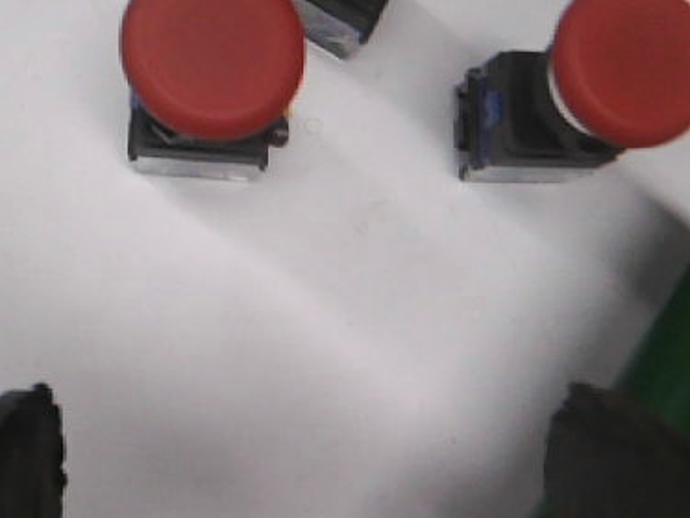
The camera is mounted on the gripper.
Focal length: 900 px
> Depth of the point at (x=324, y=511) from the viewer?
A. 44.0 cm
B. 25.4 cm
C. 14.7 cm
B
> Depth of the point at (x=354, y=195) from the viewer?
A. 26.6 cm
B. 15.4 cm
A
> Depth of the point at (x=67, y=361) from the viewer?
A. 112.2 cm
B. 40.5 cm
C. 24.4 cm
D. 67.5 cm
C
> Depth of the point at (x=468, y=61) from the viewer?
A. 101.7 cm
B. 27.8 cm
C. 53.1 cm
B
> Depth of the point at (x=0, y=330) from the viewer?
A. 24.1 cm
B. 17.0 cm
C. 34.1 cm
A
> Depth of the point at (x=132, y=370) from the viewer?
A. 24.7 cm
B. 39.1 cm
A
> Range to the point at (x=84, y=280)?
A. 4.4 cm
B. 13.9 cm
C. 7.8 cm
D. 24.7 cm
D
